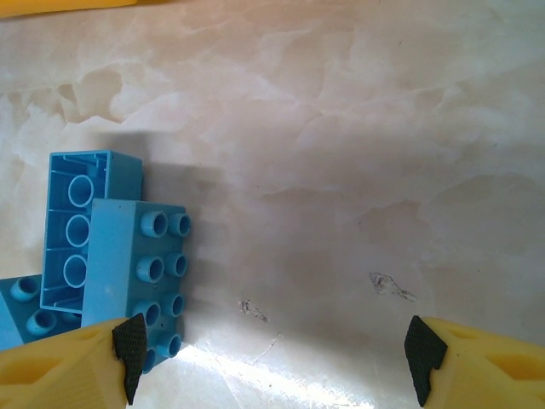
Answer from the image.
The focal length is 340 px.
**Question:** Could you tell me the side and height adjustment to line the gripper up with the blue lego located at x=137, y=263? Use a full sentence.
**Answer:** The in-plane displacement between the gripper axis and the blue lego located at x=137, y=263 amounts to 4.8 cm left and 0.4 cm up.

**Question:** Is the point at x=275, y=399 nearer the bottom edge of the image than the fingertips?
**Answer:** Yes.

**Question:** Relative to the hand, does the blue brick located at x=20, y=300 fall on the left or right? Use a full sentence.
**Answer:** The lateral correction needed for the blue brick located at x=20, y=300 is to the left.

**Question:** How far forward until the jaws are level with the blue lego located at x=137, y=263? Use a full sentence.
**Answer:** Along the gripper's pointing direction, the blue lego located at x=137, y=263 lies ahead of the fingertips by 2.8 cm.

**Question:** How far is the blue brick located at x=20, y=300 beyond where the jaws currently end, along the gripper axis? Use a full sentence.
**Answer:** The approach depth from the fingertips to the blue brick located at x=20, y=300 is about 3.6 cm.

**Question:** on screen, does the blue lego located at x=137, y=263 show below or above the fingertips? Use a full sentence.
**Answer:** The blue lego located at x=137, y=263 appears above the fingertips in the photo.

